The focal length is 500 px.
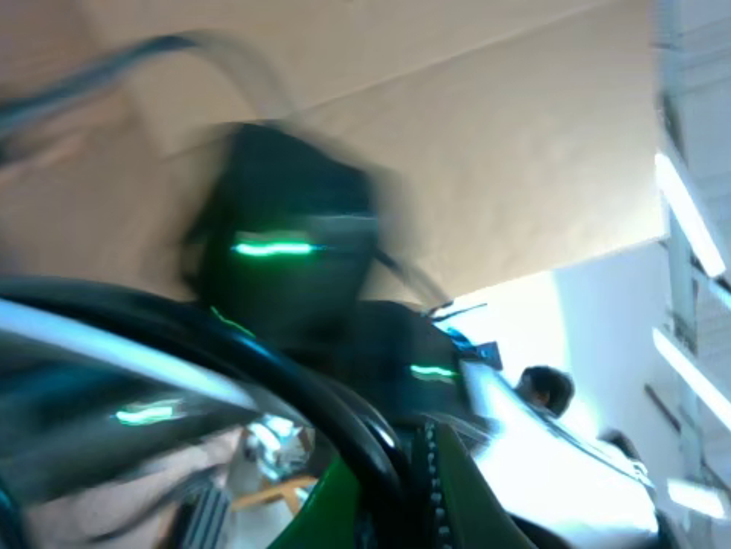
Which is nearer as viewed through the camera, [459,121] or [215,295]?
[215,295]

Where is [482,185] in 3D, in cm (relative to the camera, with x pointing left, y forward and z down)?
(-19.7, 82.1, -15.0)

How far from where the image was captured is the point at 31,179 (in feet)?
1.743

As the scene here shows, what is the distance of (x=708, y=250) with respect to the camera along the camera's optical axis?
2784mm

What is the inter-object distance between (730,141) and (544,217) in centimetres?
280.4

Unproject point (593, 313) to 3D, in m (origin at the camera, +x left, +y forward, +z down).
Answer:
(-1.810, 3.794, 0.308)

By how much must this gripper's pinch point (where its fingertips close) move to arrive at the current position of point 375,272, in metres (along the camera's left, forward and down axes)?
(0.003, 0.076, -0.035)

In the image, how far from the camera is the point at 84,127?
2.114ft

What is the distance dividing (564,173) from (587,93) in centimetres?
12.8

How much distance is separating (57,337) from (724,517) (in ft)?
17.330

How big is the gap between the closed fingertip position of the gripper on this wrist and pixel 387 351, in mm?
125

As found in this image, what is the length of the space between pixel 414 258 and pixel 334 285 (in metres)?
0.724

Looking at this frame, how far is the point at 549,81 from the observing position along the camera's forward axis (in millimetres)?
745

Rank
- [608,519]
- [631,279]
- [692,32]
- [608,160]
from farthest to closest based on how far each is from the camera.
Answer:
[631,279], [692,32], [608,160], [608,519]

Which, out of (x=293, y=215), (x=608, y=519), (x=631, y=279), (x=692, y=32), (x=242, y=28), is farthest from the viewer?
(x=631, y=279)

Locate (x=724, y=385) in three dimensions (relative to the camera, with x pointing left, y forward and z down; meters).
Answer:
(-2.724, 3.520, 0.840)

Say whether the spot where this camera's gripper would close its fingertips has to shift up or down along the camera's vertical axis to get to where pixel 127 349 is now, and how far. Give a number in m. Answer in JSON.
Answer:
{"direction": "up", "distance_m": 0.021}

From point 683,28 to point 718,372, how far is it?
2.497m

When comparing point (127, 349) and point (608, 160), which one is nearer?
point (127, 349)

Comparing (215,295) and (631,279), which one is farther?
(631,279)

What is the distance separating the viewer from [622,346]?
3.919 meters

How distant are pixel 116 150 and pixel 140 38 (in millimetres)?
177

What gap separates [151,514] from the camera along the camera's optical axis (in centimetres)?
54.2

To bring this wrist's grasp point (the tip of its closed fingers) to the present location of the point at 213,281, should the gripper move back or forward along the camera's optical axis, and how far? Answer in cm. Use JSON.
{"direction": "forward", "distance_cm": 6.2}

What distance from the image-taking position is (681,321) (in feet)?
11.927

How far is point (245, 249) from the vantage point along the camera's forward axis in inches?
5.87

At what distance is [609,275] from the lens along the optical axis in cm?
363.9
